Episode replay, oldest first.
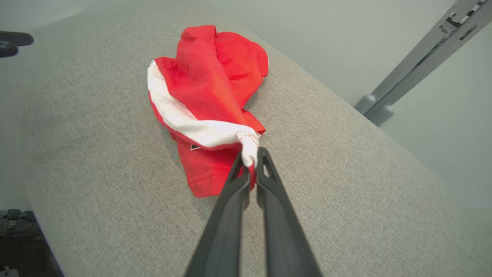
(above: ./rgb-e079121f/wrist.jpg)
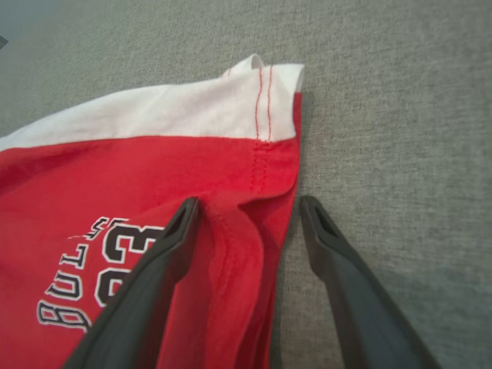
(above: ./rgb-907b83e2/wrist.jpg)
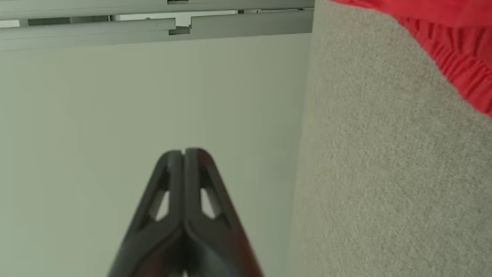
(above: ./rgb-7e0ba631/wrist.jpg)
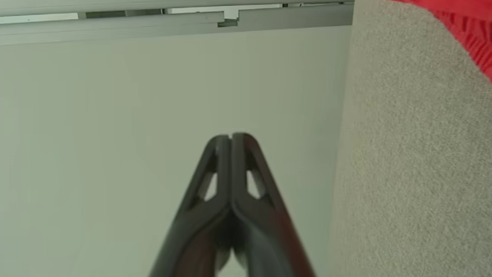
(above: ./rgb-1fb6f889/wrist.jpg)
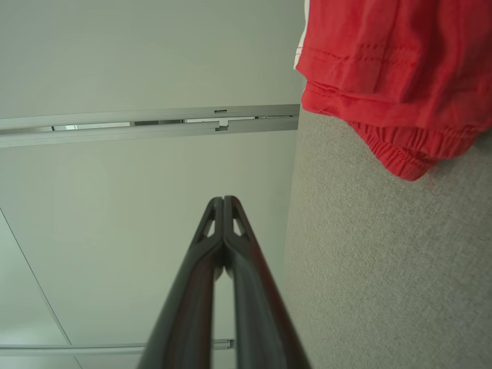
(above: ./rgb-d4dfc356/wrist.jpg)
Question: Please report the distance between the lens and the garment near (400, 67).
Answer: 4.5 inches

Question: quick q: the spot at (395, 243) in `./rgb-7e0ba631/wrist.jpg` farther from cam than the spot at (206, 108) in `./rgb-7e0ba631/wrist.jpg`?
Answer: No

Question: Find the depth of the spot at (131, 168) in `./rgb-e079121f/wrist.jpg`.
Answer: 8.9 inches

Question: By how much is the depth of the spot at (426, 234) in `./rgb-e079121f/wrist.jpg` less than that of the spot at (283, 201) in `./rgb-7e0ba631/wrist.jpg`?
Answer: 23.5 inches

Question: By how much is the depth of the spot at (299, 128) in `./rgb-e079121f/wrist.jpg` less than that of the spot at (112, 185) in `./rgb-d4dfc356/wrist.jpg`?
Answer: 15.4 inches

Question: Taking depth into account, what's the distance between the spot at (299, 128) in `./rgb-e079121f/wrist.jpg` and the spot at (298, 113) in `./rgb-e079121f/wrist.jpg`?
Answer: 1.1 inches

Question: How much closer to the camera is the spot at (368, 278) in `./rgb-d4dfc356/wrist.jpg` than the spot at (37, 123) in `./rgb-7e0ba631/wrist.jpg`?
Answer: 16.2 inches

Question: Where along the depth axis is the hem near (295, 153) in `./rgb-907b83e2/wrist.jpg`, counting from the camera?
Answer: 3.8 inches

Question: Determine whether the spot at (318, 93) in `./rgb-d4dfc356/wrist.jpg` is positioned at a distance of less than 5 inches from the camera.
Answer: No

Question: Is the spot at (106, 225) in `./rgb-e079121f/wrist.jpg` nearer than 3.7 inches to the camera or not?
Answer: No

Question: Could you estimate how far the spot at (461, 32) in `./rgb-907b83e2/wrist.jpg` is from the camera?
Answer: 3.4 inches

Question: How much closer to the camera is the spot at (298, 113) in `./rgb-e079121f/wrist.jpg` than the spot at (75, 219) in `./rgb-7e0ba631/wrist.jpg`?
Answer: 18.5 inches

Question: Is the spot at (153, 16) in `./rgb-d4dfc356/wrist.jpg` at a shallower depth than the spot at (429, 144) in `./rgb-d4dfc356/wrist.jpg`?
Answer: No

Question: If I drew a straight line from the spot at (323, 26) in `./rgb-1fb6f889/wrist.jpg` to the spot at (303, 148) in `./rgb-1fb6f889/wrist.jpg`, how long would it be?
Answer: 9.0 inches

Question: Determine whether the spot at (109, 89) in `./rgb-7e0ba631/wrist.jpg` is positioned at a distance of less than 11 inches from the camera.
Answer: No

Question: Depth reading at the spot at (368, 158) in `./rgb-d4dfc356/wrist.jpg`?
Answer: 9.4 inches

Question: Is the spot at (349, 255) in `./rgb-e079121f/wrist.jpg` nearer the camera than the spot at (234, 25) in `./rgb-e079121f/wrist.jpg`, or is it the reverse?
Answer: The spot at (349, 255) in `./rgb-e079121f/wrist.jpg`

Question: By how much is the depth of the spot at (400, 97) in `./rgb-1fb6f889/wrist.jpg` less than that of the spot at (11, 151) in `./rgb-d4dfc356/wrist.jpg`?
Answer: 11.1 inches

